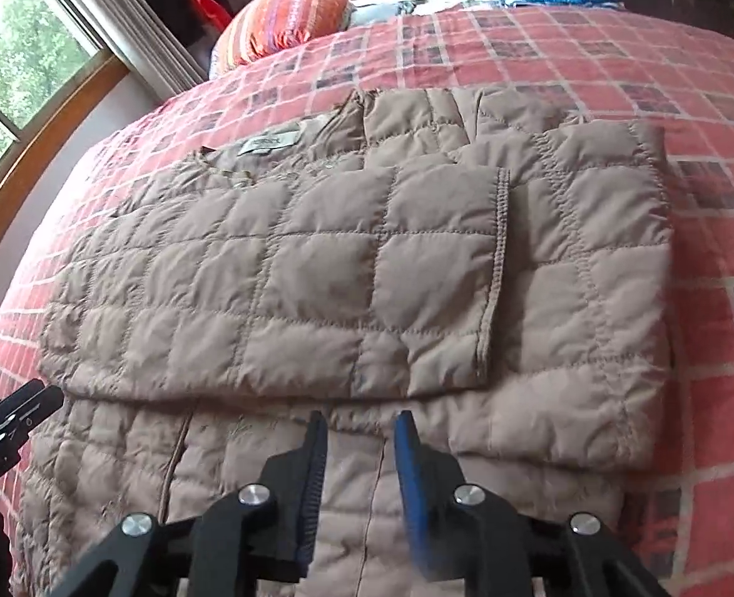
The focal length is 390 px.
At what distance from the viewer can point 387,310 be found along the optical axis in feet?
0.556

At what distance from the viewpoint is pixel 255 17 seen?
1.053 meters

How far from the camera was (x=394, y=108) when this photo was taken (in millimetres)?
272

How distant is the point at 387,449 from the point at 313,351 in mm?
55

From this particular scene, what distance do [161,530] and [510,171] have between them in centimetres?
20.5

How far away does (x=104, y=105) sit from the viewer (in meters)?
1.317

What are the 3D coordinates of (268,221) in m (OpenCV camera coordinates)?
(-0.057, -0.045, 0.215)

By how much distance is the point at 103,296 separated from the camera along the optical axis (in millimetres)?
260

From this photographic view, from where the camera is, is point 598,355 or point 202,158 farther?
point 202,158

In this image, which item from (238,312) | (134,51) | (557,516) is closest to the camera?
(557,516)

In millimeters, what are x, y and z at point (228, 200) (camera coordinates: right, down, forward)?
(-95, -69, 246)

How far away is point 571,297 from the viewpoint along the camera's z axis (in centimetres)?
14.4

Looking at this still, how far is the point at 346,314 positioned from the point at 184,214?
0.555 ft

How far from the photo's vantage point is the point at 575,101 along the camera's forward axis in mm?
244

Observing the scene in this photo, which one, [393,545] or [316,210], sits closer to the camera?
[393,545]

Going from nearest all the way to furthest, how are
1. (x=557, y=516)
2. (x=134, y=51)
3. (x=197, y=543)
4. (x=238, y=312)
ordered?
(x=197, y=543) < (x=557, y=516) < (x=238, y=312) < (x=134, y=51)

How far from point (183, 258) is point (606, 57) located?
1.355 ft

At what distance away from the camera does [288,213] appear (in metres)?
0.211

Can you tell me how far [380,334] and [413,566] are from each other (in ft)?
0.333

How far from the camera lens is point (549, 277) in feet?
0.503

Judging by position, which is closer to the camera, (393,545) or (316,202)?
(393,545)

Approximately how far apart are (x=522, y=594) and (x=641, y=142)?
0.219 meters

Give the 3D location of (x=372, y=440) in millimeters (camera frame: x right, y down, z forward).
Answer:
(3, 63, 163)
